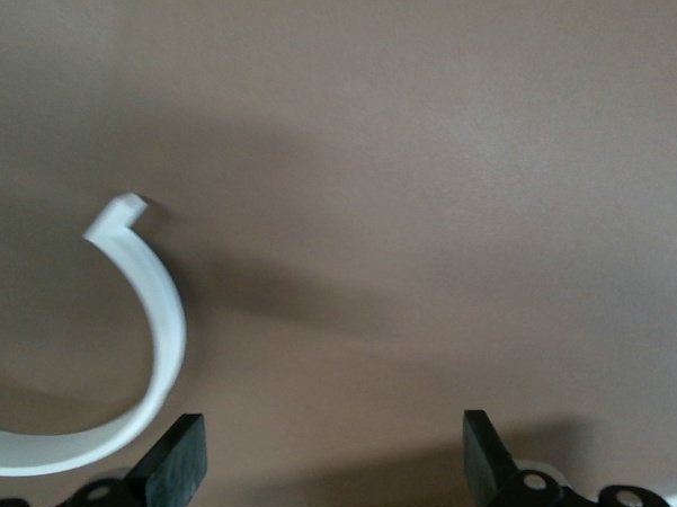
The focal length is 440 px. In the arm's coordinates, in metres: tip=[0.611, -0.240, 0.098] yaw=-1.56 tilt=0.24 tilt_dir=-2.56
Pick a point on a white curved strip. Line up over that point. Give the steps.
White curved strip: pixel (26, 454)
Going straight down, the gripper lands at: (324, 312)
Error right in the image ≈ -0.173 m
Error up in the image ≈ -0.068 m
Image right, in the arm's axes = (cos(yaw), sin(yaw)) = (cos(-1.56), sin(-1.56)) = (0.011, -1.000)
Image up, in the arm's axes = (-sin(yaw), cos(yaw)) = (1.000, 0.011)
Move = error right × image right + error up × image up = -0.173 × (0.011, -1.000) + (-0.068) × (1.000, 0.011) = (-0.070, 0.172) m
Target = tip + move = (0.611, -0.240) + (-0.070, 0.172) = (0.541, -0.068) m
Distance to move = √((-0.070)² + 0.172²) = 0.186 m
Lined up before moving (within 0.02 m)? 0.186 ≥ 0.02, so no
